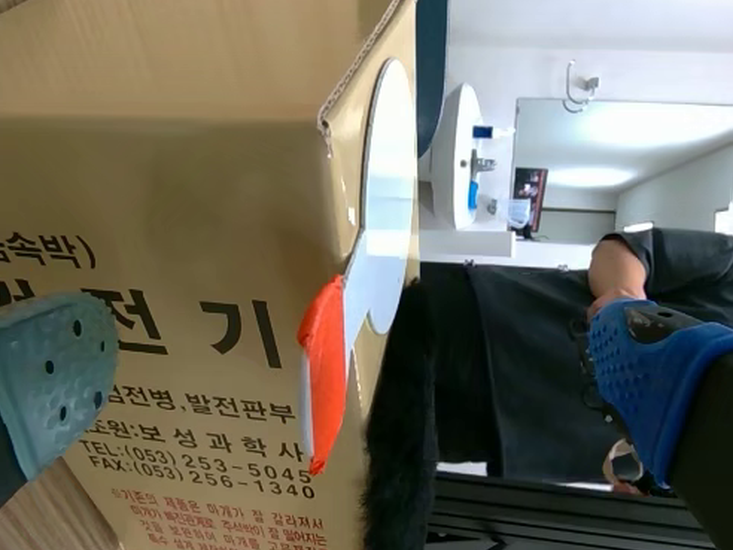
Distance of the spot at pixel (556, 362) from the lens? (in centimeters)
Close to 87.4 centimeters.
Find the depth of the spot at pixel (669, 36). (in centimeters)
Its depth is about 220.0 centimeters.
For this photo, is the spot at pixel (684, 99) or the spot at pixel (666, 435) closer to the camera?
The nearer one is the spot at pixel (666, 435).
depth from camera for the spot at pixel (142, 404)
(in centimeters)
Roughly 15.3 centimeters from the viewpoint.
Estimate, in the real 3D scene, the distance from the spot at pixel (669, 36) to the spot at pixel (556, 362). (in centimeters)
That's roughly 191.1 centimeters.
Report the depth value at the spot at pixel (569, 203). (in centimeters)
Depth: 278.1 centimeters.
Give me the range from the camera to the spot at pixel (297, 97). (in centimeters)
About 10.4 centimeters.
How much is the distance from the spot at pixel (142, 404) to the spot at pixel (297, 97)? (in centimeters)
About 9.4 centimeters, straight-line.
